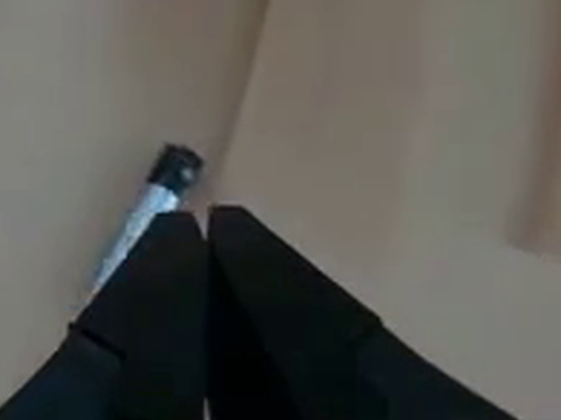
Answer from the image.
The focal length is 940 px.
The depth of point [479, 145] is 9.6 in.
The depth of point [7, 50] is 8.7 in.
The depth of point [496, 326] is 9.2 in.
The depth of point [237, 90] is 9.2 in.
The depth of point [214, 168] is 8.9 in.
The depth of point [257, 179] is 9.0 in.
